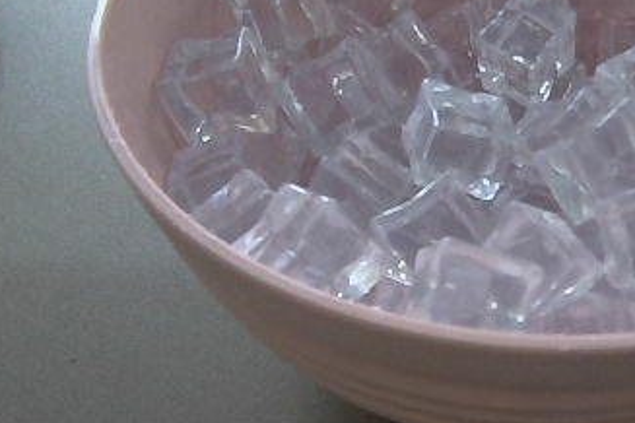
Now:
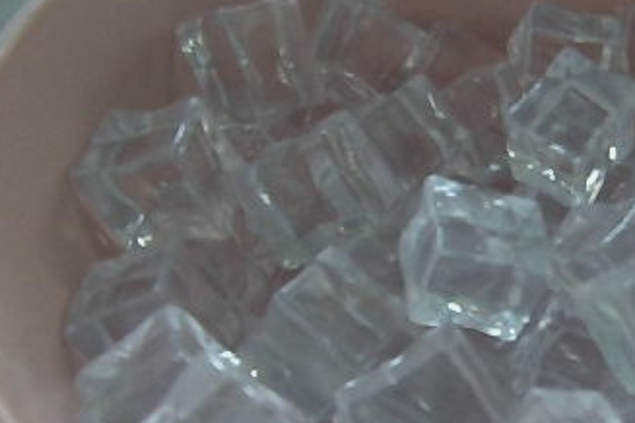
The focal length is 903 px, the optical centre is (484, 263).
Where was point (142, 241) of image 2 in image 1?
[205, 138]
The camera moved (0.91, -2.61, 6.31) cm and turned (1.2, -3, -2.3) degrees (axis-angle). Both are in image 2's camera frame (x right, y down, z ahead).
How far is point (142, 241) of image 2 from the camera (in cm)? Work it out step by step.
In image 1: (205, 138)
Lens distortion: small
Without the rotation = (205, 138) rotated by (-1.2, 3, 2.3) degrees = (261, 149)
Disparity in x = 261 − 142 = 119 px
Pixels from centre = 261 − 484 = -223 px
Depth = (focal length × move right − pixels from centre × move ahead) / disparity = (903 × 0.91 − (-223) × 6.31) / 119 = (821.73 − (-1407.13)) / 119 = 2228.86 / 119 = 18.7 cm
